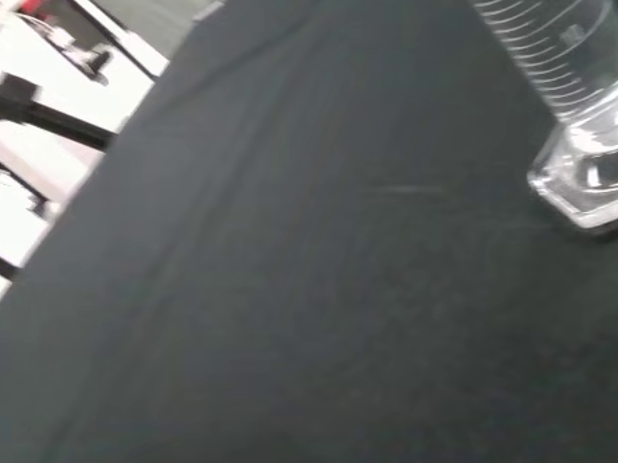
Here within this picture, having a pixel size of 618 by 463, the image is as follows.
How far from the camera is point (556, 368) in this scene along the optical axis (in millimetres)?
188

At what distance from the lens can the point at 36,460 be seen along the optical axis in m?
0.362

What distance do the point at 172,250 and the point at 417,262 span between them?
190mm

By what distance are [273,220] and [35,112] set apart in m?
0.440

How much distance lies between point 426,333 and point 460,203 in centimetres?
5.2

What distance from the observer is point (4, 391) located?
1.479 feet

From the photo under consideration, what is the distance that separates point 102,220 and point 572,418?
415 mm

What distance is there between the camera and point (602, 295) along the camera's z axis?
0.194 metres

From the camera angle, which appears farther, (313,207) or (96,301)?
(96,301)

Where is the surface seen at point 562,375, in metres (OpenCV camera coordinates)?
(0.058, 0.033, 0.186)

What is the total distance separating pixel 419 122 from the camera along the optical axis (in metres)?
0.320

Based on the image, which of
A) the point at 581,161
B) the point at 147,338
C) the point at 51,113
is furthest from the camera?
the point at 51,113

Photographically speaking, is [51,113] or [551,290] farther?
[51,113]

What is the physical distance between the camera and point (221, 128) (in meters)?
0.496

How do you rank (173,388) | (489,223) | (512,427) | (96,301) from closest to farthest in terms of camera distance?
1. (512,427)
2. (489,223)
3. (173,388)
4. (96,301)

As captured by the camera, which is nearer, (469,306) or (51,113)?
(469,306)

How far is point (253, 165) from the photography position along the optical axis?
0.418 metres

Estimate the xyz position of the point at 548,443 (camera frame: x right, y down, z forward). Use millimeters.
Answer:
(52, 46, 177)

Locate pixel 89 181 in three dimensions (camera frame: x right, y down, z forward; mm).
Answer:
(-166, -38, 636)

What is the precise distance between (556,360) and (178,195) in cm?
31.2

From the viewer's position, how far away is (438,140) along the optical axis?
0.301m

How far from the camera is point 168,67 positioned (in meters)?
0.719

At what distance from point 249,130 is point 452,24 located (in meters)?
0.143
